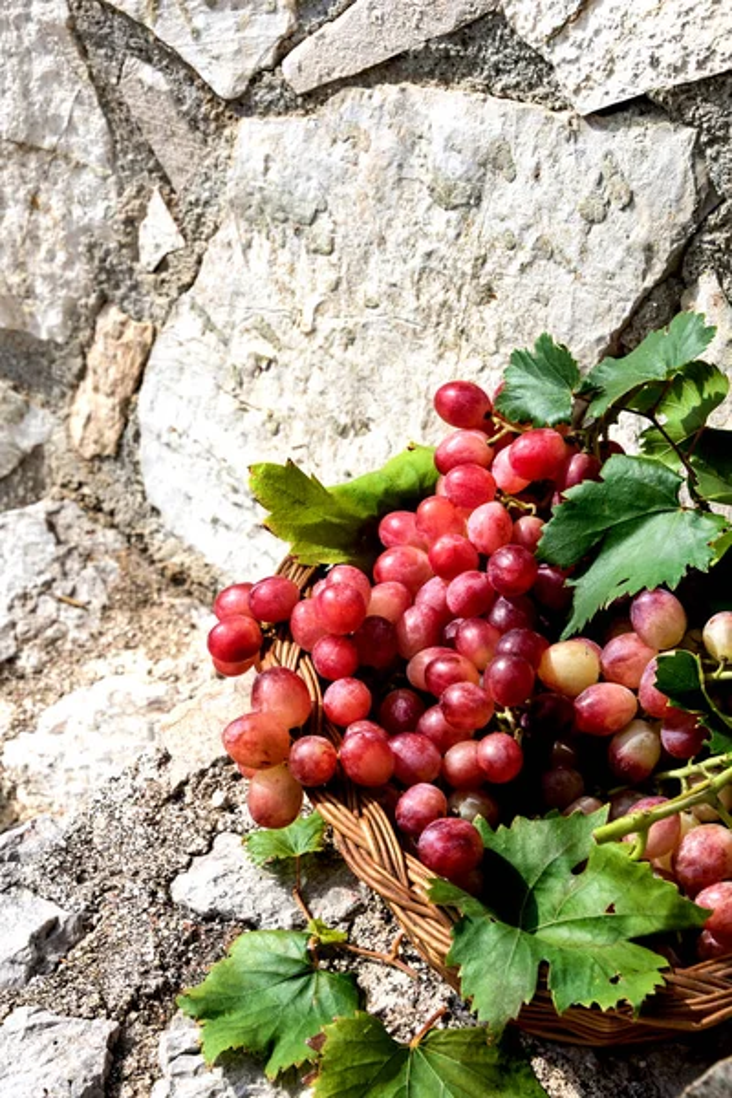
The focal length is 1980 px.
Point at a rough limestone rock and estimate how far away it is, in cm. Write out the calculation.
Position in the image: (392, 284)
Endpoints: (145, 443), (667, 125)
Span in the image = √((667 - 145)² + (443 - 125)²) = 611 px
True span ≈ 26.7 cm
Distance = focal length × true span / span in the image = 1980 × 26.7 / 611 = 86.5 cm
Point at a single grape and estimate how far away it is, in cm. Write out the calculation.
Position in the image: (451, 848)
Endpoints: (418, 844), (482, 851)
Span in the image = √((482 - 418)² + (851 - 844)²) = 64 px
True span ≈ 2.1 cm
Distance = focal length × true span / span in the image = 1980 × 2.1 / 64 = 65.0 cm
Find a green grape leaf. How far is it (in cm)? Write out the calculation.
Position in the image: (562, 921)
Endpoints: (452, 939), (701, 910)
Span in the image = √((701 - 452)² + (939 - 910)²) = 251 px
True span ≈ 8.0 cm
Distance = focal length × true span / span in the image = 1980 × 8.0 / 251 = 63.1 cm
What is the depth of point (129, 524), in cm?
103.2
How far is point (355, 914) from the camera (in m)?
0.77
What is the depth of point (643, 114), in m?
0.77
